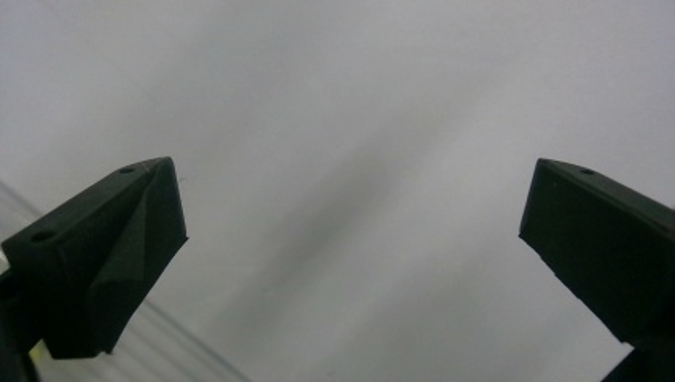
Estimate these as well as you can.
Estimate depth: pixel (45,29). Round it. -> 0.17 m
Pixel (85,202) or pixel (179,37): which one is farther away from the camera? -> pixel (179,37)
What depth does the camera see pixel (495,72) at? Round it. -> 0.17 m
